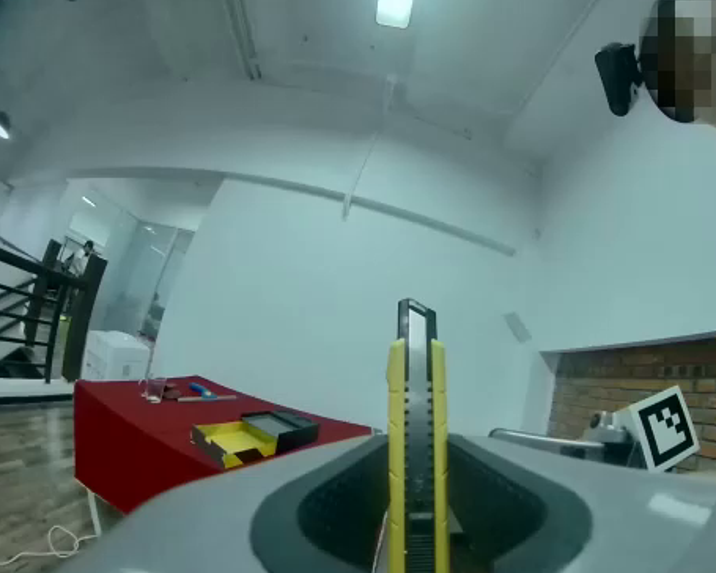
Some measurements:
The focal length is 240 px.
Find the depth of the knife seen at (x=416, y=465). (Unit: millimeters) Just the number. 87
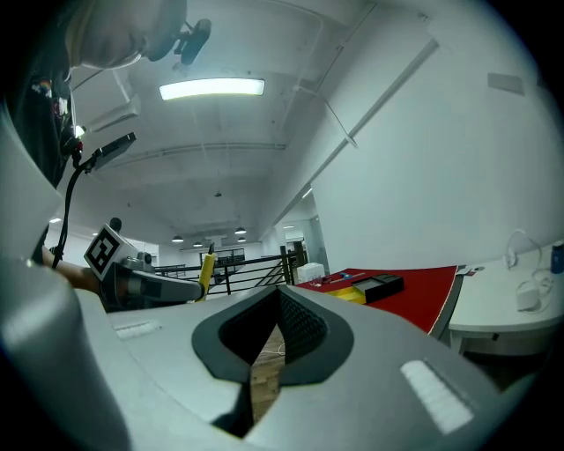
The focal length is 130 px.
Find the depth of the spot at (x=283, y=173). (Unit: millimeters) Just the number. 3343
